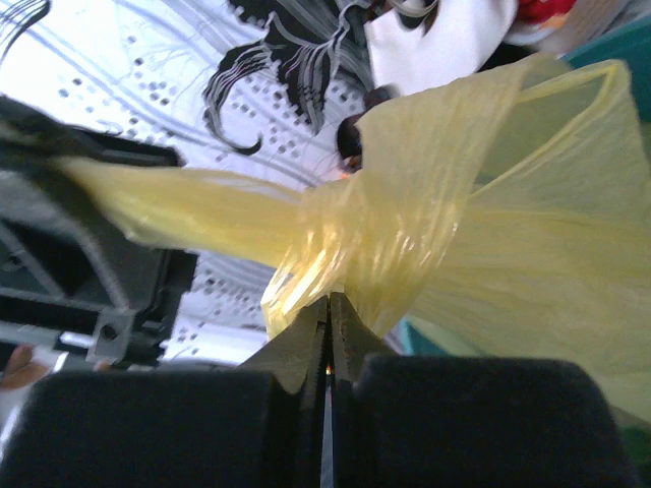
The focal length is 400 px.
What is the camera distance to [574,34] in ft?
1.558

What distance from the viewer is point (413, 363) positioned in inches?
1.35

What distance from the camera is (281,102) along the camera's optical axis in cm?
71.2

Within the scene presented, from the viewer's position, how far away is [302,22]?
26.52 inches

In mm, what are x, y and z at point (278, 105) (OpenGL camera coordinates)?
(-88, 261, -712)

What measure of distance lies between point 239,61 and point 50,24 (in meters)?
0.263

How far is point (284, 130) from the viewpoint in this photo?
2.412ft

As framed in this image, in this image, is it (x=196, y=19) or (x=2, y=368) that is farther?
(x=2, y=368)

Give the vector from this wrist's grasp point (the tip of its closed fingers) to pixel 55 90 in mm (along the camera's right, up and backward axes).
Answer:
(-394, 248, -416)

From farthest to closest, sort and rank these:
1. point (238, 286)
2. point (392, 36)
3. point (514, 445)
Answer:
point (238, 286)
point (392, 36)
point (514, 445)

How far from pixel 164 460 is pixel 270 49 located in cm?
73.7

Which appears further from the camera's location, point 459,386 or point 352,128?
point 352,128

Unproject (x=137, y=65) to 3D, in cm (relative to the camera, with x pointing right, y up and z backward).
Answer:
(-28.9, 28.1, -59.7)

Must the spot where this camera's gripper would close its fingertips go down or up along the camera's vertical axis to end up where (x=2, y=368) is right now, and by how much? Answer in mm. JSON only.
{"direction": "down", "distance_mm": 221}

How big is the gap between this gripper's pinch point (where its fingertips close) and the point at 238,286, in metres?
0.698

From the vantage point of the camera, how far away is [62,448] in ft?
0.098

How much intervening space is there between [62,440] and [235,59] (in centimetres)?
71.6

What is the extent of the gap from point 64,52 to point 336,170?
18.98 inches

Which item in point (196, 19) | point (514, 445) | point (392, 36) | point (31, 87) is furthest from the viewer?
point (392, 36)

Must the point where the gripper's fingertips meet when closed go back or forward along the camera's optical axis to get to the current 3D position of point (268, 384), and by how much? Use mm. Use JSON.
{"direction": "back", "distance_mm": 112}

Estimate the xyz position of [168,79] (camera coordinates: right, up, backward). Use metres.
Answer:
(-0.252, 0.270, -0.622)

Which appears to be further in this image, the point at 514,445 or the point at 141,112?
the point at 141,112

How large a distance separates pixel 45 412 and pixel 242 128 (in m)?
0.720

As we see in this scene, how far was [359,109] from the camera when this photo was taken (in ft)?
2.553

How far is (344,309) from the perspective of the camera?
120 mm

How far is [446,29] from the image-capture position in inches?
22.48

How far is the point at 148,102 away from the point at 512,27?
0.539 m
